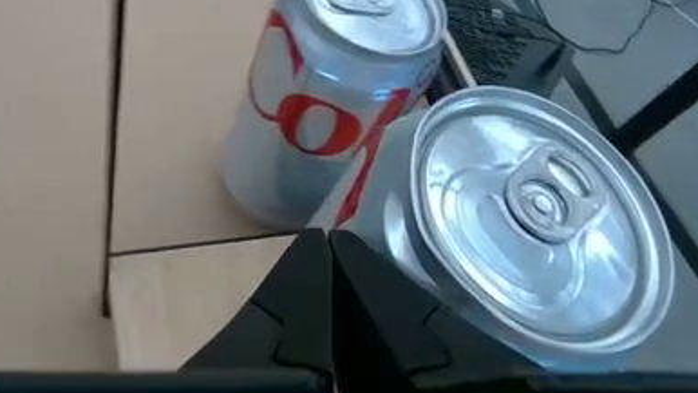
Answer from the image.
[request] Tell me the distance between the camera and the spot at pixel column 149, row 167. Answer in meters.
[reply] It's roughly 0.279 m from the lens.
[request] Tell me the distance between the camera and the spot at pixel column 384, row 19. Answer in meters.
[reply] It's roughly 0.201 m from the lens.
[request] Tell me the distance between the camera and the spot at pixel column 452, row 232. Answer in meters.
[reply] It's roughly 0.117 m from the lens.
[request] Tell me the distance between the camera and the spot at pixel column 659, row 31. Answer in meters.
[reply] It's roughly 2.161 m from the lens.
[request] Tell me the distance between the camera and the spot at pixel column 100, row 131. Answer in meters.
[reply] It's roughly 0.278 m from the lens.
[request] Tell me the distance between the camera and the spot at pixel column 400, row 274. Answer in meters.
[reply] It's roughly 0.087 m from the lens.
[request] Work out how far the spot at pixel column 651, row 133 is from the camera's viewpoint. Answer in meters.
[reply] The spot at pixel column 651, row 133 sits about 0.244 m away.
[request] What's the straight distance from the spot at pixel column 384, row 19 over to the spot at pixel column 149, row 167? Answer in meters.
[reply] Roughly 0.143 m.
